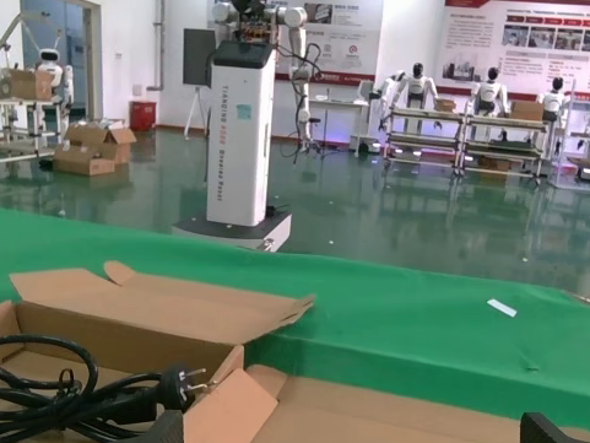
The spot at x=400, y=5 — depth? about 6.127 meters
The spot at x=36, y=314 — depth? about 0.497 meters
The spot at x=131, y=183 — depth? about 4.535 meters
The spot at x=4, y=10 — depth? about 5.131 meters
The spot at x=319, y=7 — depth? about 6.283 meters
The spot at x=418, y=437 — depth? about 0.402 meters
